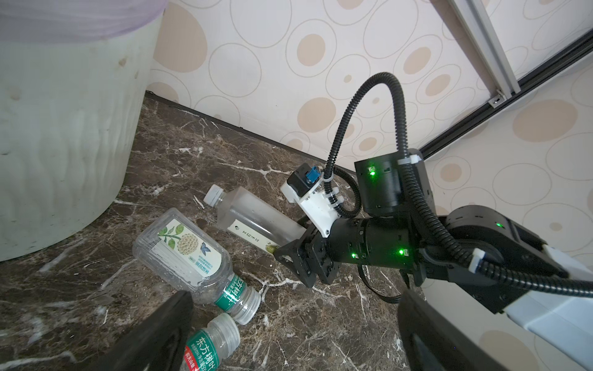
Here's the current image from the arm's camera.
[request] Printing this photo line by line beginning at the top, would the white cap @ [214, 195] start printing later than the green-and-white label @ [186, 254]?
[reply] no
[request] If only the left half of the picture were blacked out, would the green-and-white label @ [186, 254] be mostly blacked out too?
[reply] yes
